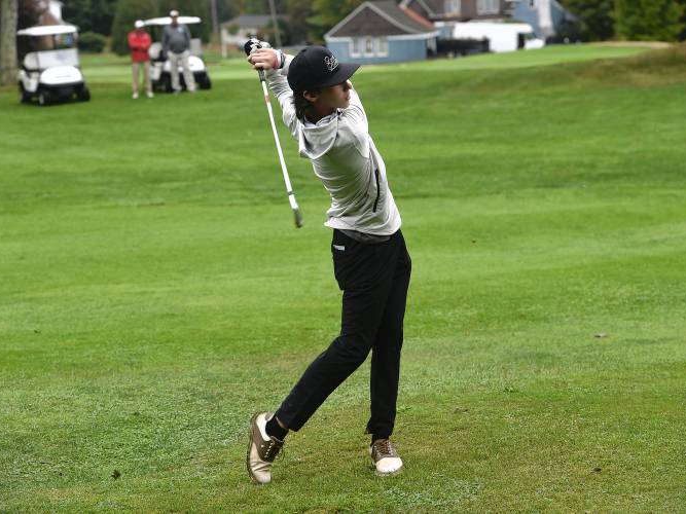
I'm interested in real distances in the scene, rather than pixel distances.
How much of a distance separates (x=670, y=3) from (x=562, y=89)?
47.6 metres

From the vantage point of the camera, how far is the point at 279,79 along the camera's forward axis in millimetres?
6301

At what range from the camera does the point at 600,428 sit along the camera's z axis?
6.36 metres

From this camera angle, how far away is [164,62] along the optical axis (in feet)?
116

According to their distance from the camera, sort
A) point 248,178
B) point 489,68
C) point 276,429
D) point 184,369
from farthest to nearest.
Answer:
1. point 489,68
2. point 248,178
3. point 184,369
4. point 276,429

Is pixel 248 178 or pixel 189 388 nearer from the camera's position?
pixel 189 388

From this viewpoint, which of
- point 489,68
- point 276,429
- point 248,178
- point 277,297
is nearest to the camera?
point 276,429

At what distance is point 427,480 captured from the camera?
5712mm

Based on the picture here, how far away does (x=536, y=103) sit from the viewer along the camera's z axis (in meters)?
30.6

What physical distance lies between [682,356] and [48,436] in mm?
4424

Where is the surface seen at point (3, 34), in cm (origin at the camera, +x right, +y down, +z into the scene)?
(-1094, -718, 3846)

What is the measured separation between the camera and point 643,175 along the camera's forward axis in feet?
71.6

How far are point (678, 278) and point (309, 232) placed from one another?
569 centimetres

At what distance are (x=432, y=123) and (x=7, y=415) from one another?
22.7 m

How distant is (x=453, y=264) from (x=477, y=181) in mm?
8676

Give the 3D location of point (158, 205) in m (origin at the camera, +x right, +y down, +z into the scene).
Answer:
(-3.19, -0.90, 20.73)

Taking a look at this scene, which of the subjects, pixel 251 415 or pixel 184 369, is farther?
pixel 184 369

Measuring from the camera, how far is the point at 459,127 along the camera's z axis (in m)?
28.4

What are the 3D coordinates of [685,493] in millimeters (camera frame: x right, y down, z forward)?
(1498, 1037, 5253)

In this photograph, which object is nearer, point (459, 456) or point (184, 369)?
point (459, 456)

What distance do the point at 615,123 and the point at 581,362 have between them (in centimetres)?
1962

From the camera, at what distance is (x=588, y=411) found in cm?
673

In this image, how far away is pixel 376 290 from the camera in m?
5.90
